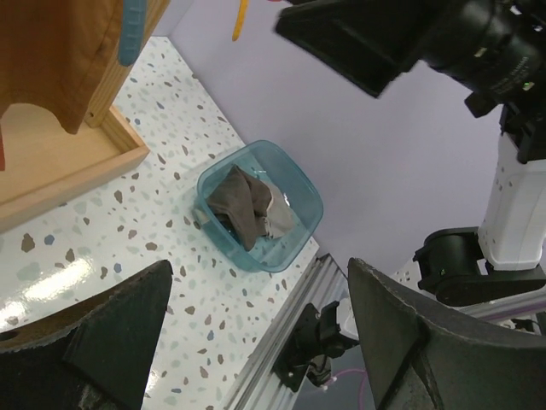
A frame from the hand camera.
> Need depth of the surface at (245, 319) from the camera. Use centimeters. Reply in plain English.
The scene depth at the surface at (245, 319) is 64.3 centimetres.
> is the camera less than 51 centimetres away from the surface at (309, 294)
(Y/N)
N.
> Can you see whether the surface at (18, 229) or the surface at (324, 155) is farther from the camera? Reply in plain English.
Given the surface at (18, 229) and the surface at (324, 155), the farther one from the lens is the surface at (324, 155).
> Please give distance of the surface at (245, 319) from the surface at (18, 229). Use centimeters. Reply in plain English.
As the crow flies, the surface at (245, 319) to the surface at (18, 229) is 39.6 centimetres.
